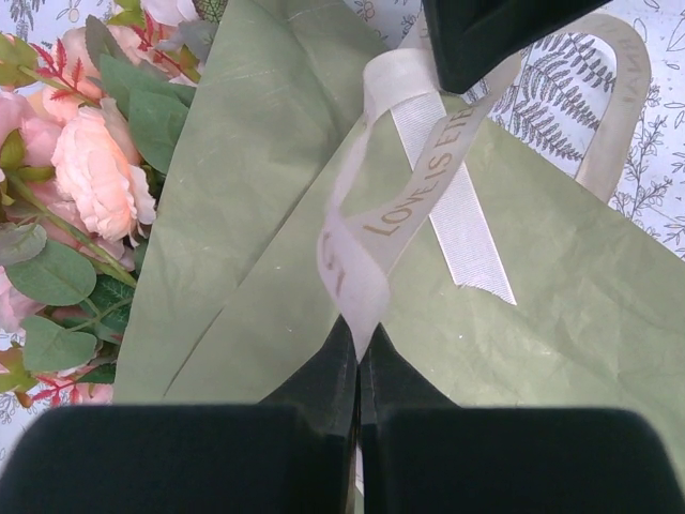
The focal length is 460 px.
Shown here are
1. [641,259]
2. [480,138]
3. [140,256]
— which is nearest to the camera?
[641,259]

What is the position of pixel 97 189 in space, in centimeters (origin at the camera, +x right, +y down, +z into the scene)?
(-10.9, -3.0, 21.0)

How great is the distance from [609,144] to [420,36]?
0.374 ft

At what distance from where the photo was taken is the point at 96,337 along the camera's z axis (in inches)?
9.68

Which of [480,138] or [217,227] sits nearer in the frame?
[480,138]

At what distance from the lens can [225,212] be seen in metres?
0.226

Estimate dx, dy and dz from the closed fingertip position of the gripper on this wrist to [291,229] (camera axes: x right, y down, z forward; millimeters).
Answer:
(-31, -33, 75)

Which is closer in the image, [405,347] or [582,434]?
[582,434]

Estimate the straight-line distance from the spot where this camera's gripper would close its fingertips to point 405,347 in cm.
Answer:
8.3

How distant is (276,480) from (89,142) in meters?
0.219

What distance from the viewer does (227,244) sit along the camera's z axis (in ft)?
0.745

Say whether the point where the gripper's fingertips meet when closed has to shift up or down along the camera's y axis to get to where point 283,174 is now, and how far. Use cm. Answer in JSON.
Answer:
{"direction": "up", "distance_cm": 6.0}

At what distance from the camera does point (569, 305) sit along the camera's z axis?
199 millimetres

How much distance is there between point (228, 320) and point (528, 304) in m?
0.143

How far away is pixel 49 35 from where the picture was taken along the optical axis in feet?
1.038

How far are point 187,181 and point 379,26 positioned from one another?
5.40 inches

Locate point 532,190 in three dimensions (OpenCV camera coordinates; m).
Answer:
(0.084, -0.029, 0.197)

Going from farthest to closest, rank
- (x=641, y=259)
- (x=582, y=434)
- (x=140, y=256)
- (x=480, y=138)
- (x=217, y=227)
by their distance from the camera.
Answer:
1. (x=140, y=256)
2. (x=217, y=227)
3. (x=480, y=138)
4. (x=641, y=259)
5. (x=582, y=434)

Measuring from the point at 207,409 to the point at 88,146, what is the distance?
0.212m

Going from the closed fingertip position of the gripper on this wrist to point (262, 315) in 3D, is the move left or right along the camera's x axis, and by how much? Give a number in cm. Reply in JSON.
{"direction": "left", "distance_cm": 4.5}

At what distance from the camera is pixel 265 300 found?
0.227m

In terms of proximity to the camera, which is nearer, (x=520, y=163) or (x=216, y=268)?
(x=520, y=163)

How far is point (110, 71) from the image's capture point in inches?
8.31

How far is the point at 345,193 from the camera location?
8.66 inches

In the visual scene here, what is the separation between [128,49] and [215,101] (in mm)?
73

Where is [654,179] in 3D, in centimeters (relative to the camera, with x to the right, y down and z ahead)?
(16.1, -4.0, 22.7)

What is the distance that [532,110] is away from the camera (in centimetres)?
24.0
